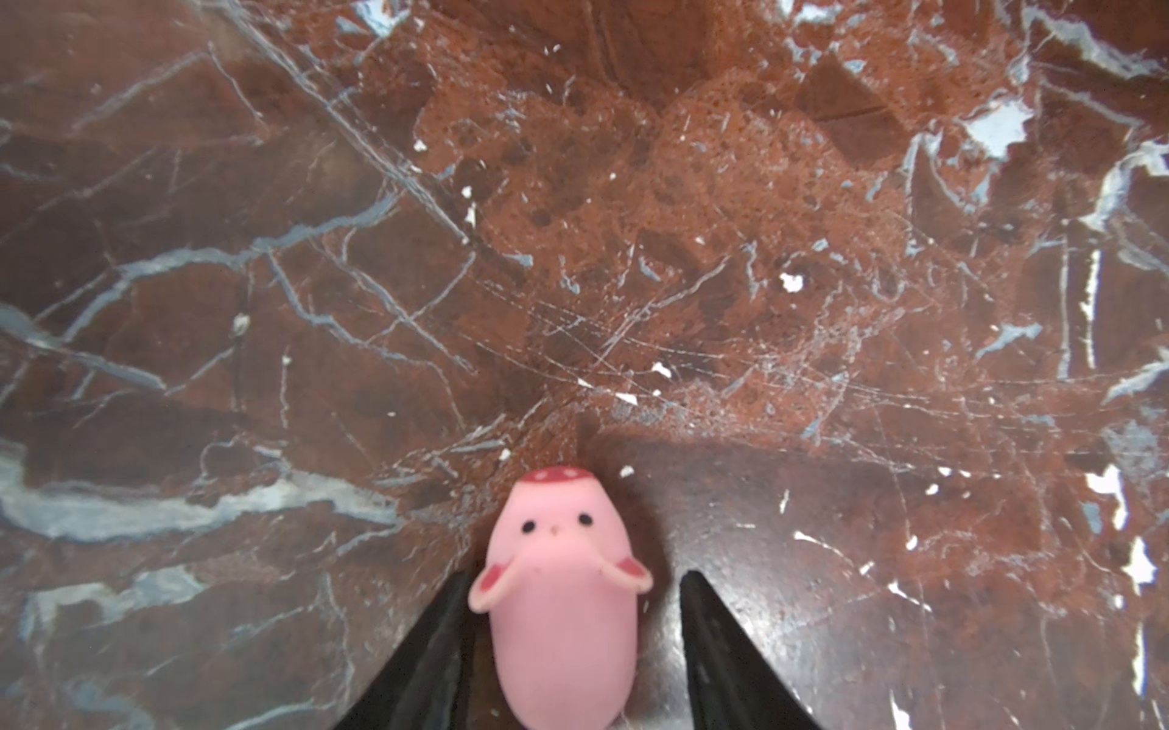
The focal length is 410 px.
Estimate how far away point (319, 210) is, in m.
0.100
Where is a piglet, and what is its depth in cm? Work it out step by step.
Position in the image: (562, 581)
Endpoints: (474, 583), (637, 615)
Apparent span = √((637 − 474)² + (615 − 583)²) = 166 px
True span ≈ 3.2 cm
Distance from the camera = focal length × true span ÷ apparent span = 410 × 3.2 ÷ 166 = 7.9 cm
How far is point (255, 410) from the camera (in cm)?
9.7
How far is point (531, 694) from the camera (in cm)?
7.6
